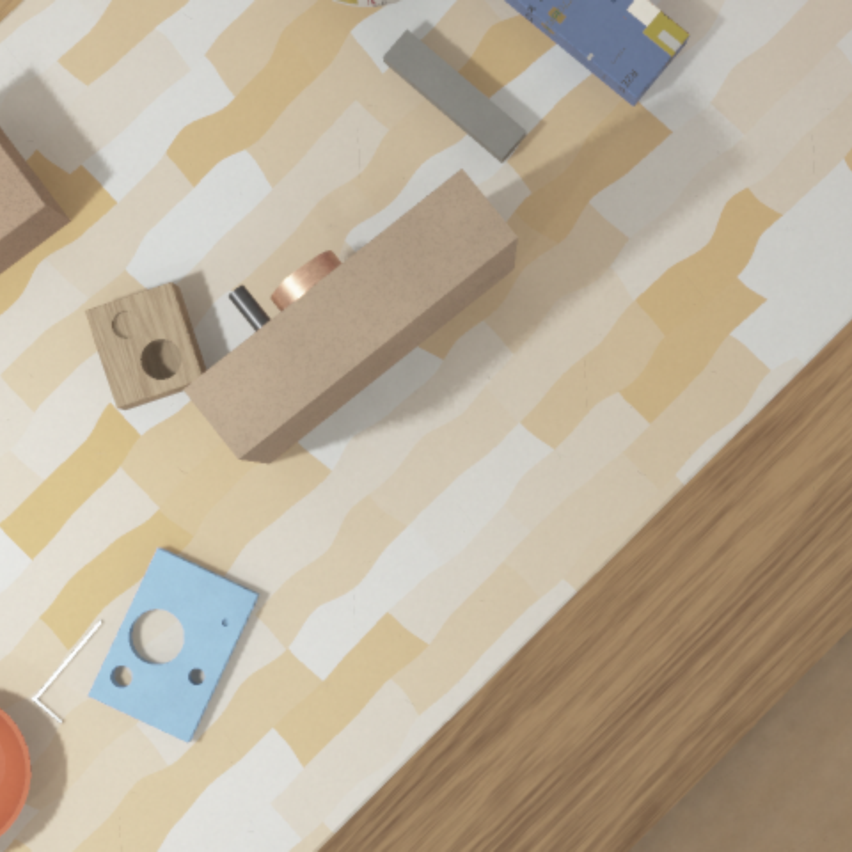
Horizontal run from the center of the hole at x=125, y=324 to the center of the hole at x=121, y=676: 21.1 cm
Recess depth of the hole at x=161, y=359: 1.8 cm
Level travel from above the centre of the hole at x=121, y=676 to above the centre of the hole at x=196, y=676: 4.5 cm
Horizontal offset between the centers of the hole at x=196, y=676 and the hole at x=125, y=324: 21.5 cm
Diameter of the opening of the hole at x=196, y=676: 1.0 cm
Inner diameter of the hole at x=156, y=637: 3.4 cm
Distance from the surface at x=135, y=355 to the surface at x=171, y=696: 20.6 cm
